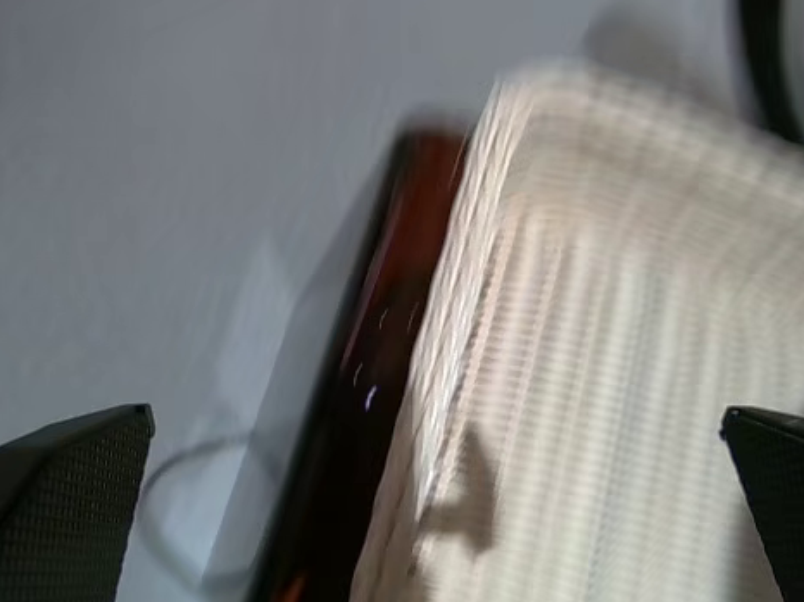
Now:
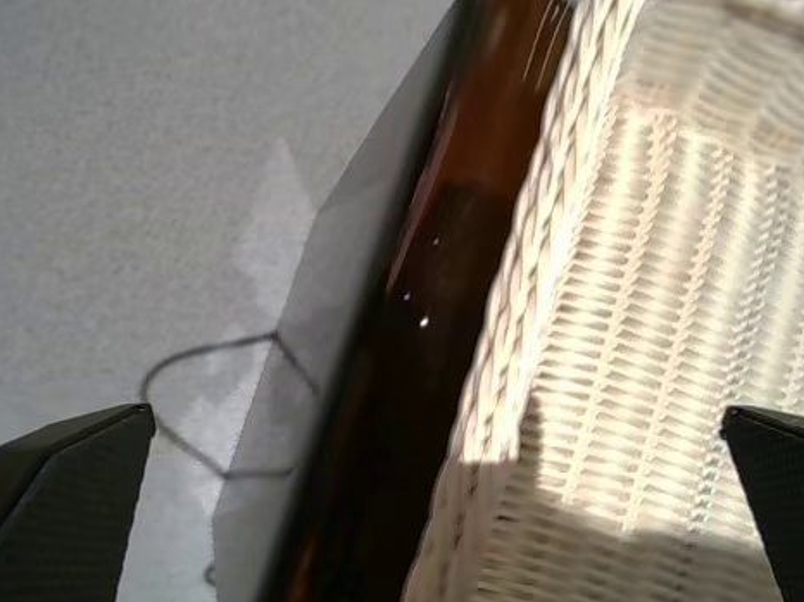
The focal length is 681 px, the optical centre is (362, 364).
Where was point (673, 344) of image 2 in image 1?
[573, 397]
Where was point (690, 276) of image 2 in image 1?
[584, 342]
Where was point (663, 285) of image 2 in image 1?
[562, 349]
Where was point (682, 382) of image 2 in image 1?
[582, 428]
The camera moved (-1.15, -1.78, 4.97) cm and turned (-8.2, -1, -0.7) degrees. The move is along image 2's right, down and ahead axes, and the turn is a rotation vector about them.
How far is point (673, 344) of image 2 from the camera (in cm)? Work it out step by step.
In image 1: (573, 397)
Lens distortion: small
With the camera's turn undone = (573, 397) rotated by (8.2, 1, 0.7) degrees = (587, 302)
Parallax in x = 587 − 673 = -86 px
Pixels from centre = 587 − 362 = 225 px
Depth = (focal length × move right − pixels from centre × move ahead) / parallax = (681 × (-1.15) − 225 × 4.97) / (-86) = (-783.15 − 1118.25) / (-86) = -1901.4 / (-86) = 22.1 cm
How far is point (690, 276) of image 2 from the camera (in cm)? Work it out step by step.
In image 1: (584, 342)
Lens distortion: small
With the camera's turn undone = (584, 342) rotated by (8.2, 1, 0.7) degrees = (602, 246)
Parallax in x = 602 − 690 = -88 px
Pixels from centre = 602 − 362 = 240 px
Depth = (focal length × move right − pixels from centre × move ahead) / parallax = (681 × (-1.15) − 240 × 4.97) / (-88) = (-783.15 − 1192.8) / (-88) = -1975.95 / (-88) = 22.5 cm
